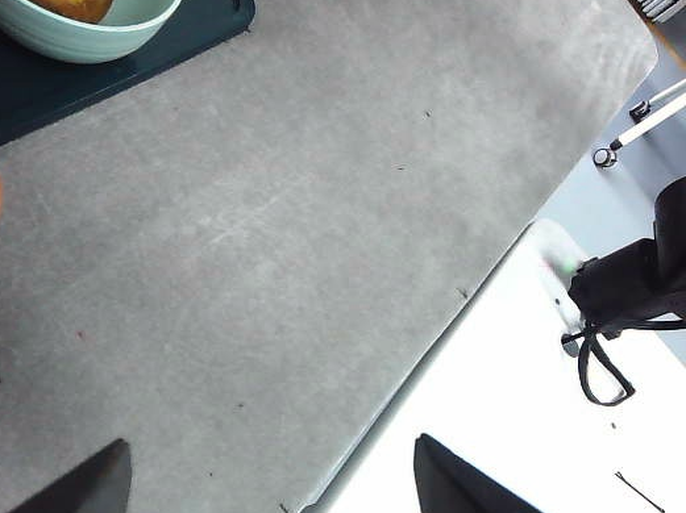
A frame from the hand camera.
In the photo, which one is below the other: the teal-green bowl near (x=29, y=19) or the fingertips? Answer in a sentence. In the photo, the fingertips are below the teal-green bowl near (x=29, y=19).
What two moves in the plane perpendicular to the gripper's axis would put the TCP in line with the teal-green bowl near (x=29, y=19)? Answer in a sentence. To center the teal-green bowl on the tool axis, the gripper moves 12.1 cm left and 10.2 cm up.
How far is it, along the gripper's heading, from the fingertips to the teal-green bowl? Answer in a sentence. In the gripper's forward direction, the gap from the tips to the teal-green bowl measures 22.1 cm.
